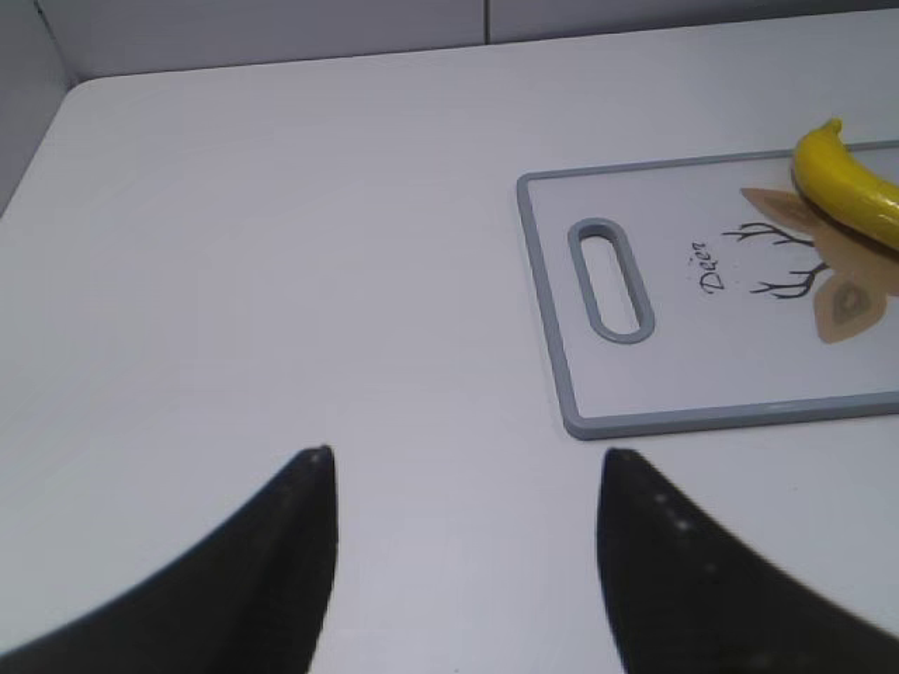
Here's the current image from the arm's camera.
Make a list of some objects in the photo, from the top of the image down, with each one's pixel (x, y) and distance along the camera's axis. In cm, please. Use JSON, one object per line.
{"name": "yellow banana", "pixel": [825, 172], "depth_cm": 46.7}
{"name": "white cutting board", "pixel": [763, 311], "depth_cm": 42.6}

